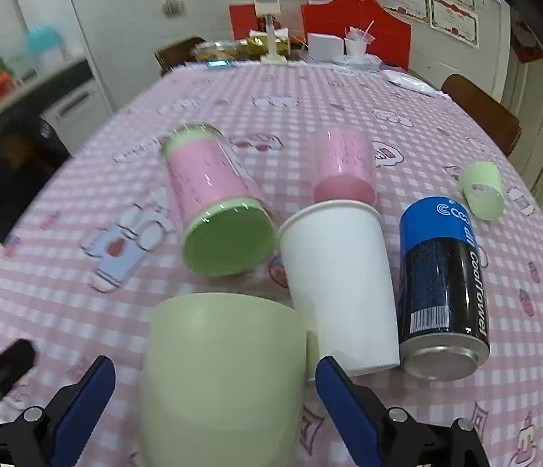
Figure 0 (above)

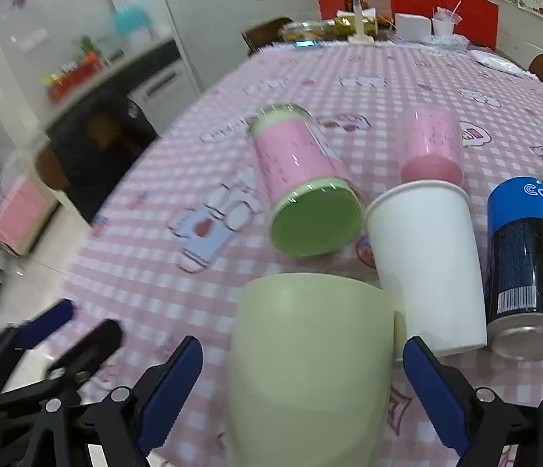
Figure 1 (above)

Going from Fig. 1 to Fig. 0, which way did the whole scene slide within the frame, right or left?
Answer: left
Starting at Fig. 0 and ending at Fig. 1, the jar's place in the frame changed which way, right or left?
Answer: right
